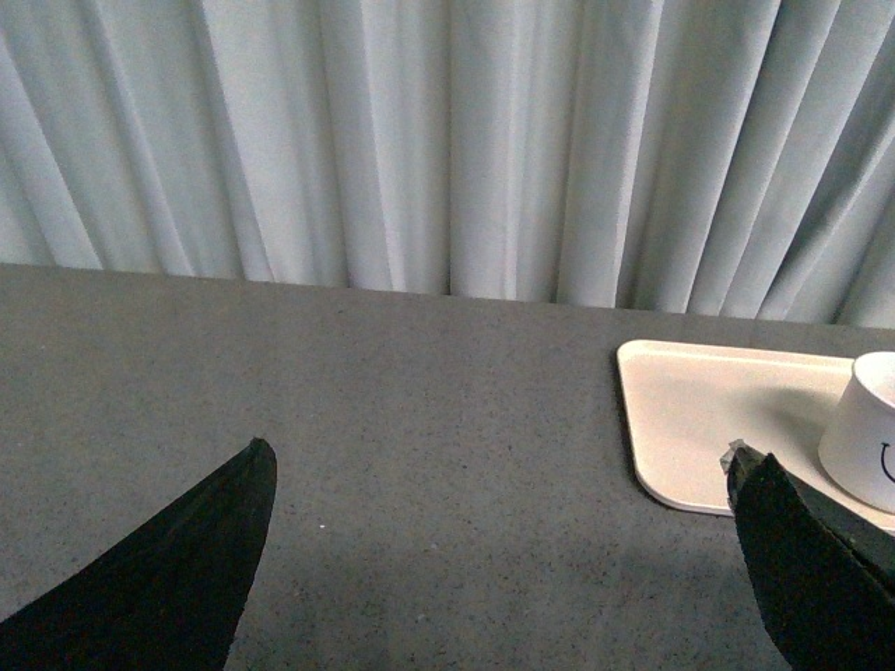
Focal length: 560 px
**Question:** right shift needed to reach the mug at [856, 450]?
**Answer:** Yes.

**Question:** The mug at [856, 450] is how far from the camera, in inches?
**Answer:** Its depth is about 15.0 in.

